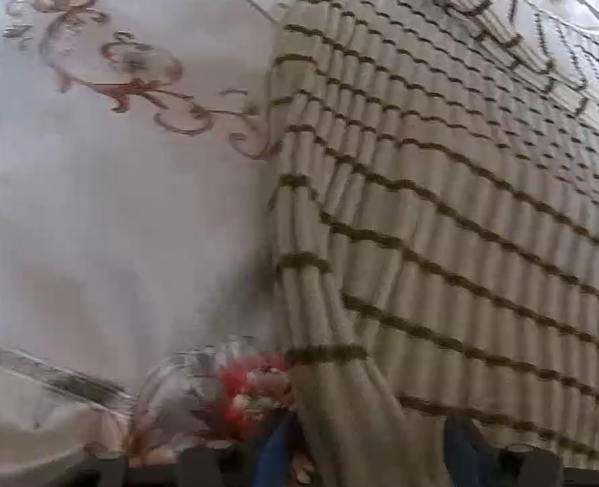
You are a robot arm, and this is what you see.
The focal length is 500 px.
<question>How far away does the surface at (337, 345) sit from the point where this was shot?</question>
<answer>Looks like 147 mm.</answer>
<question>How far away does the surface at (179, 372) sit from the point where this was shot?</question>
<answer>Looks like 146 mm.</answer>
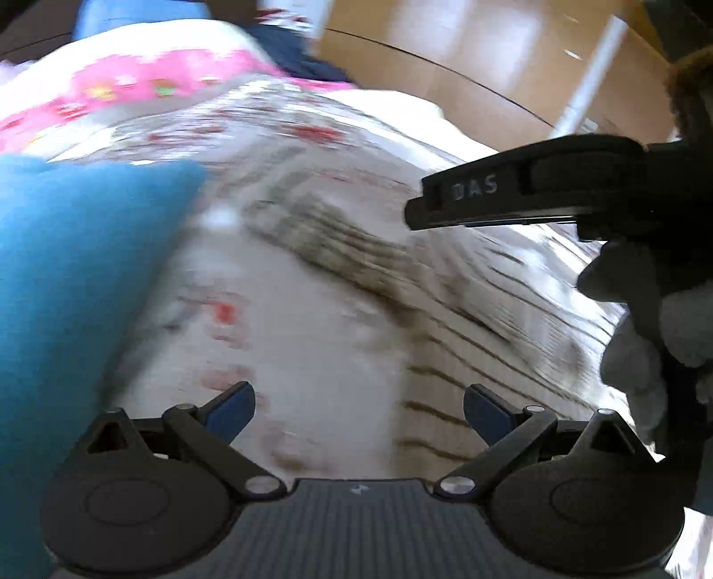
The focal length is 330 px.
<question>How far away does the surface at (272, 327) sit from the point where this was shot?</question>
<answer>Looks like 200 mm.</answer>
<question>How far away does the surface at (370, 177) sit from the point where this was shot?</question>
<answer>Looks like 439 mm.</answer>
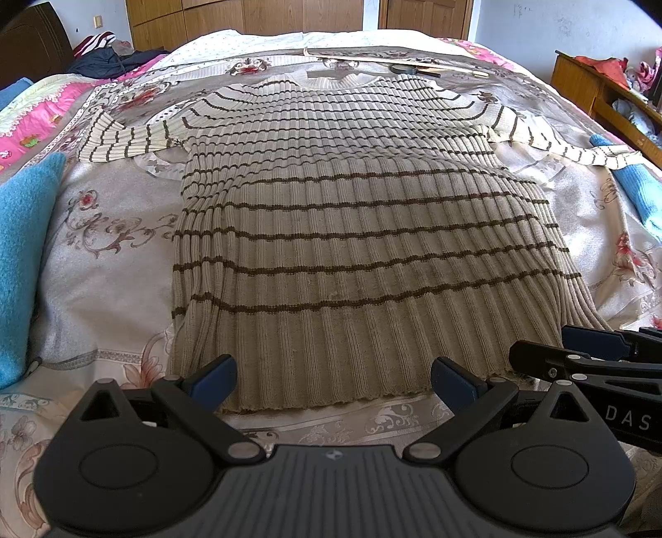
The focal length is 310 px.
<question>How far away does the surface at (361, 220) sit from the point where this was shot?</question>
<answer>Looks like 214 mm.</answer>
<question>How far away does the surface at (133, 366) sit from the point where this was shot?</question>
<answer>Looks like 153 mm.</answer>
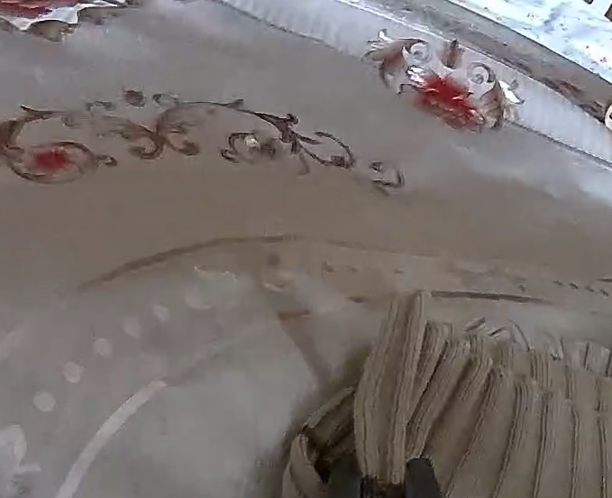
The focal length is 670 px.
<question>How far away does the surface at (285, 414) sit from the point where this was shot?</question>
<answer>Looks like 171 mm.</answer>
<question>How far away does the surface at (114, 59) sit from the point where this was shot?</question>
<answer>Looks like 304 mm.</answer>
